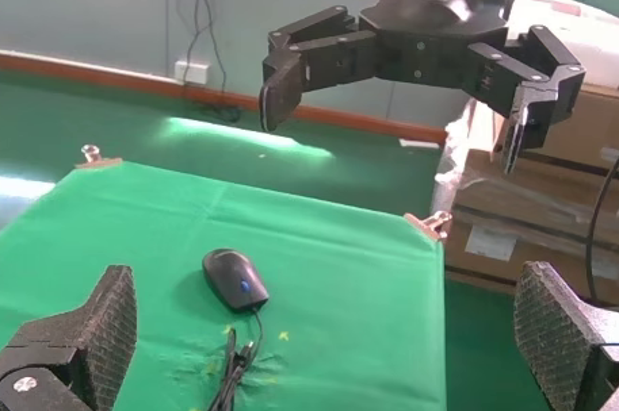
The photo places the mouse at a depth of 702 mm.
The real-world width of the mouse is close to 59 mm.
